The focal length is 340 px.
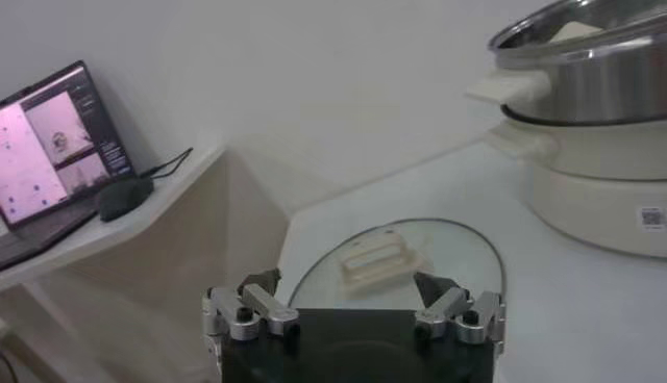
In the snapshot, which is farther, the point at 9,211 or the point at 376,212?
the point at 9,211

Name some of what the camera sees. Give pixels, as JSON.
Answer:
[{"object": "glass cover", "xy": [464, 255]}]

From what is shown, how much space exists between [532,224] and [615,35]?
0.243m

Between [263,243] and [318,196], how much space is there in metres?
0.181

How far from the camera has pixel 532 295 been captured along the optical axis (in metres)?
0.345

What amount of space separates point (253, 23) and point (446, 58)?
35.9 cm

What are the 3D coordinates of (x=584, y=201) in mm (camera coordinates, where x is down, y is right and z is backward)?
(8, 246, -336)

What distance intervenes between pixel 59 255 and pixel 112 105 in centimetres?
37.7

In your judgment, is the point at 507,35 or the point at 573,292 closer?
the point at 573,292

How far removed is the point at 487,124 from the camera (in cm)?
67.4

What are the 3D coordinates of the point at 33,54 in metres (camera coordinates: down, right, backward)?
(-0.270, -0.588, -0.663)

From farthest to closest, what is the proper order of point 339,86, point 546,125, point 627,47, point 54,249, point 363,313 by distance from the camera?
point 339,86 > point 54,249 > point 546,125 > point 627,47 > point 363,313

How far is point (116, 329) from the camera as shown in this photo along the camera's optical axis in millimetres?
942

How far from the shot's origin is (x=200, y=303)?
886 millimetres

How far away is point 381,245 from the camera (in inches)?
15.93

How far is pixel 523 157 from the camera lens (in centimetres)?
34.0

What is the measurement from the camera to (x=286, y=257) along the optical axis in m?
0.599

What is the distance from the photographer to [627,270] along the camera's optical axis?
325mm
